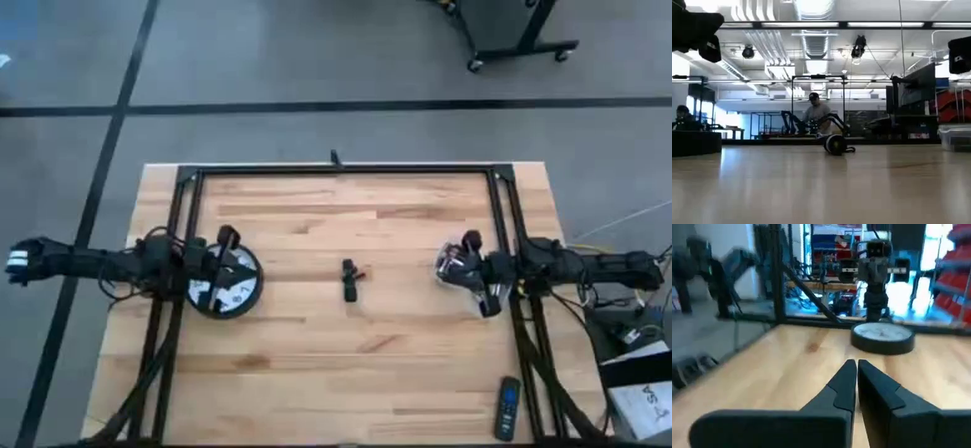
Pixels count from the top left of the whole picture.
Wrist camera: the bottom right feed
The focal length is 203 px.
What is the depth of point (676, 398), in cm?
35.3
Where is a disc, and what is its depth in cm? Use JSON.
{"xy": [883, 339], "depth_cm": 55.4}
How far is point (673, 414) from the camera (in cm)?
31.6
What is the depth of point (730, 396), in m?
0.363
